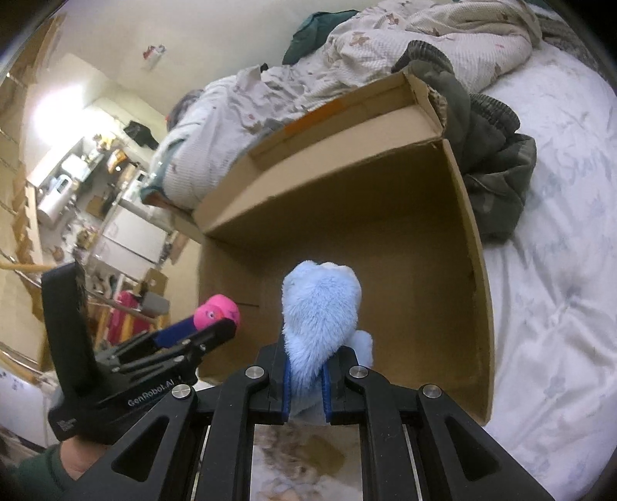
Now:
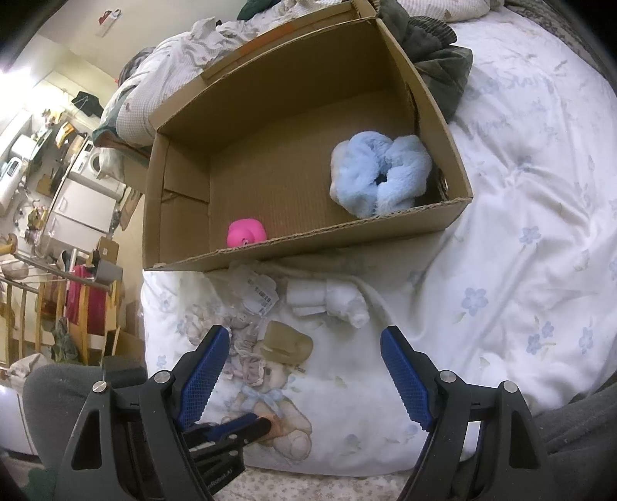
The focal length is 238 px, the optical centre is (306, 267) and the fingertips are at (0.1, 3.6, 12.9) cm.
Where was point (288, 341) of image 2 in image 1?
[323, 456]
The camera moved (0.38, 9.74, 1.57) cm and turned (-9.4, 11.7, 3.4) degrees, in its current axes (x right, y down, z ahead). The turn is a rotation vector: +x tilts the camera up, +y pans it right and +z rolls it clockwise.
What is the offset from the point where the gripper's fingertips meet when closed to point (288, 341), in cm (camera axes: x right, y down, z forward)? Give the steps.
Same point in image 1: (323, 456)
Lens distortion: too large to triangulate
Estimated depth: about 21.5 cm
Right of the camera: about -1.7 cm
Down from the camera: about 7.0 cm
Offset = (right, down, depth) - fingertips = (-1.7, 7.0, 21.5) - (0.1, 3.6, 12.9) = (-1.8, 3.4, 8.6) cm
Would the fingertips close on that exact spot? no
